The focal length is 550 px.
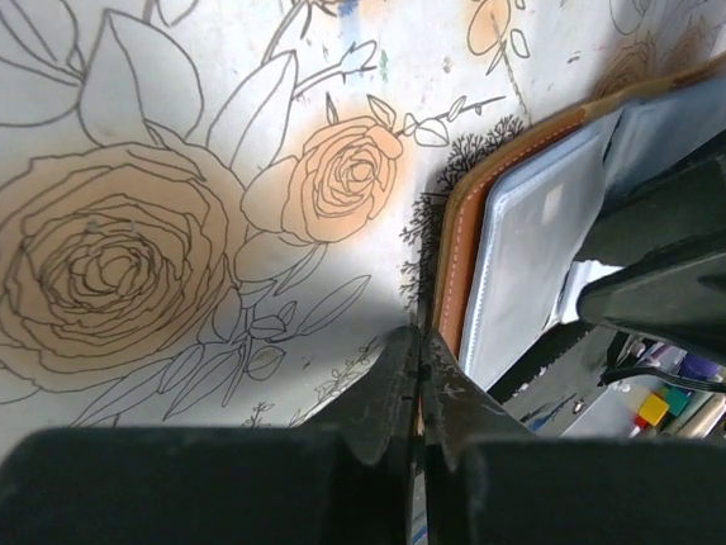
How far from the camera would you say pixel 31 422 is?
3.45 inches

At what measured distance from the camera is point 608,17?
0.432 feet

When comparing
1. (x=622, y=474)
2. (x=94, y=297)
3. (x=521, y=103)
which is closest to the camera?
(x=622, y=474)

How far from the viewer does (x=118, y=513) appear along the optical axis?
33 mm

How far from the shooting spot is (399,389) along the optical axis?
98mm

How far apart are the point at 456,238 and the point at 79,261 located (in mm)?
81

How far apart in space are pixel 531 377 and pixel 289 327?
0.579ft

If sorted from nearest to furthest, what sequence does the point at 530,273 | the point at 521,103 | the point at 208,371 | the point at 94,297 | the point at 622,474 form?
the point at 622,474
the point at 94,297
the point at 208,371
the point at 521,103
the point at 530,273

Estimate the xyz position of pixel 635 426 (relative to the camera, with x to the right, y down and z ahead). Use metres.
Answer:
(0.375, 0.213, 0.711)

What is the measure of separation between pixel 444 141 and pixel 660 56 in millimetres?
101

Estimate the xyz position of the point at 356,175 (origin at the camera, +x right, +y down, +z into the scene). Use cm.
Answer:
(-0.1, -1.8, 10.4)

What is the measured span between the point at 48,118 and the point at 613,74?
0.143 metres

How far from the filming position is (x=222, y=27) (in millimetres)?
73

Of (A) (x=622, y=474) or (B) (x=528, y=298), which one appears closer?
(A) (x=622, y=474)

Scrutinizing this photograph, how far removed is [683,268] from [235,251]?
0.380ft

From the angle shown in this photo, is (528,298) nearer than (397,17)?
No

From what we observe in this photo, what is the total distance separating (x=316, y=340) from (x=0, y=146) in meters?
0.073

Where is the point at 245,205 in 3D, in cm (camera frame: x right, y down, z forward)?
(-1.9, -1.1, 9.2)

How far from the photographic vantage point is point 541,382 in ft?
0.886

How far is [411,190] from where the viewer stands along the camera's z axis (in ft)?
0.386

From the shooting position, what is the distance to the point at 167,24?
2.71 inches

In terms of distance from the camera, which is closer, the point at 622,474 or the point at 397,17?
the point at 622,474

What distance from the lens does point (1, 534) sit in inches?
1.30
